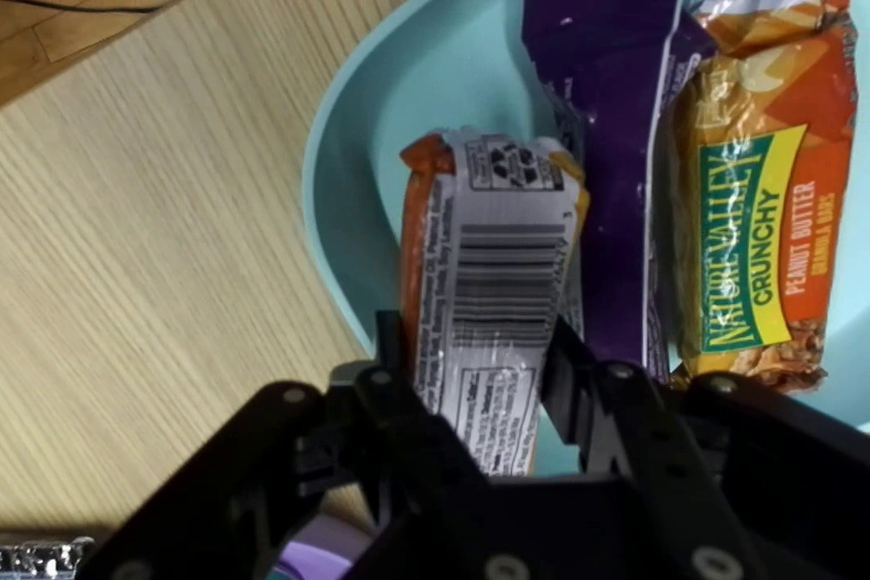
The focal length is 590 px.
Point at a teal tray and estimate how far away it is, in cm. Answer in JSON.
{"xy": [435, 73], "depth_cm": 18.3}
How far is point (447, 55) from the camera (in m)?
0.18
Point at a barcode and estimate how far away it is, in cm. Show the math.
Position in the image: (510, 254)
Edges: (455, 285), (558, 285)
Apparent size = 558 - 455 = 103 px
Real size ≈ 2.4 cm
Distance from the camera = focal length · real size / apparent size = 590 · 2.4 / 103 = 13.7 cm
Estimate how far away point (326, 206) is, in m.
0.18
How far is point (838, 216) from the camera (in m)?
0.16
